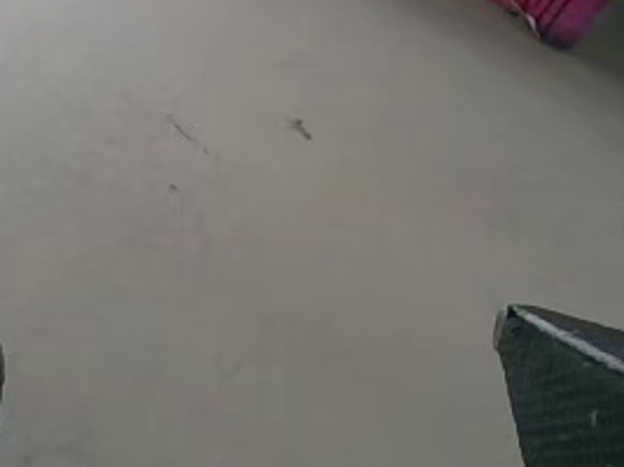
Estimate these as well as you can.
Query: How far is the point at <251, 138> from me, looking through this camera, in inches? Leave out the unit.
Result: 10
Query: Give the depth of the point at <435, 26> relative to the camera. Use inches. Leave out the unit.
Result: 13
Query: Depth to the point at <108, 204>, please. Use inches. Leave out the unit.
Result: 8
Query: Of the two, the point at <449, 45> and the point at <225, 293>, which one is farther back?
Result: point at <449, 45>
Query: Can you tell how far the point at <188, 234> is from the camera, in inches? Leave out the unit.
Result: 8
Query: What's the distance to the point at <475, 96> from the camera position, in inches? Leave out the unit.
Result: 12
